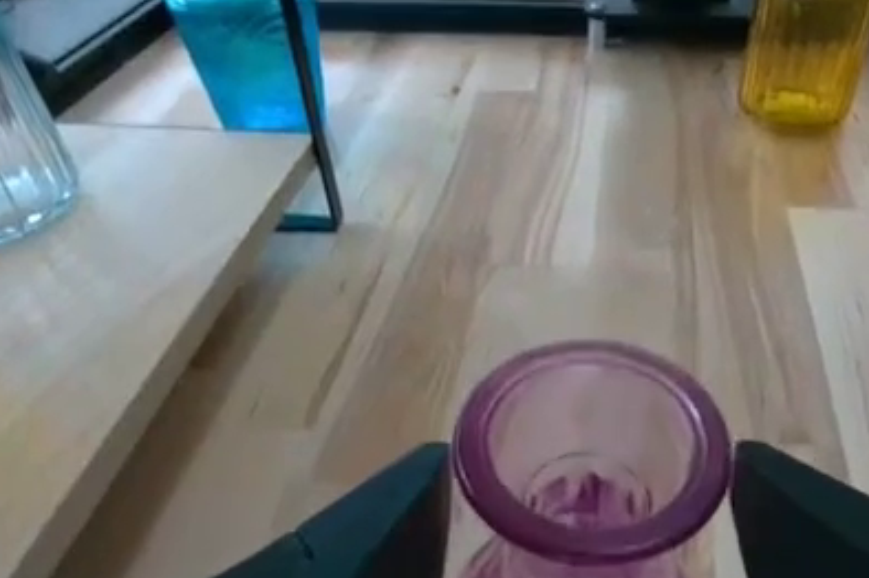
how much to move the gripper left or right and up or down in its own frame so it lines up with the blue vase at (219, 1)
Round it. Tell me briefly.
It's 16cm to the left and 10cm up.
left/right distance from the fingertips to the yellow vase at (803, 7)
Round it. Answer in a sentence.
Laterally, the yellow vase at (803, 7) lies away from the gripper tips by 12cm to the right.
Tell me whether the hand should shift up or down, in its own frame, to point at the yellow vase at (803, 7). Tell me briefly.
Move up.
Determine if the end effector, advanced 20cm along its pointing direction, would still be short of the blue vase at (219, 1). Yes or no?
Yes.
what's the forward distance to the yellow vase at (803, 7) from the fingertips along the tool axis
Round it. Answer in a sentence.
The approach-axis offset between the TCP and the yellow vase at (803, 7) is 29cm.
